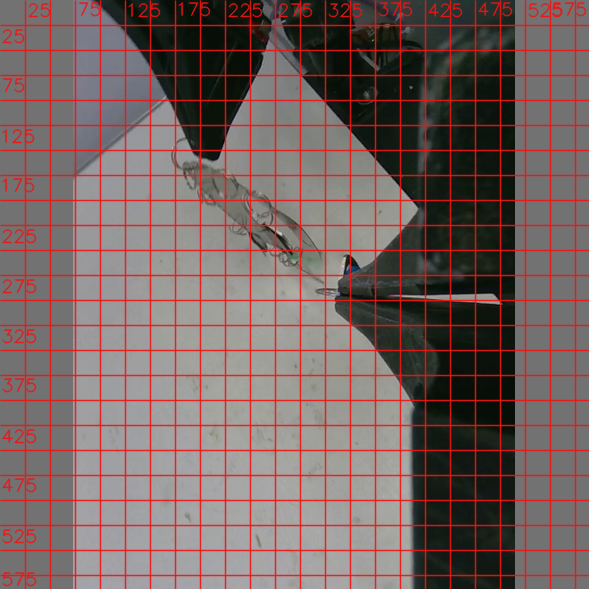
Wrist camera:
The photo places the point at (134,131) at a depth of 0.739 m.
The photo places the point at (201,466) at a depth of 0.476 m.
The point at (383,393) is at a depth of 0.419 m.
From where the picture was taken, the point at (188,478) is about 0.478 m away.
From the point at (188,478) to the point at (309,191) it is 0.389 m.
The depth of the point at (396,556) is 0.371 m.
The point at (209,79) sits 0.253 m from the camera.
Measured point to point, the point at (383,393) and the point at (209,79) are 0.330 m apart.
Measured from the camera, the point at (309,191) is 0.536 m away.
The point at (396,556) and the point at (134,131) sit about 0.770 m from each other.
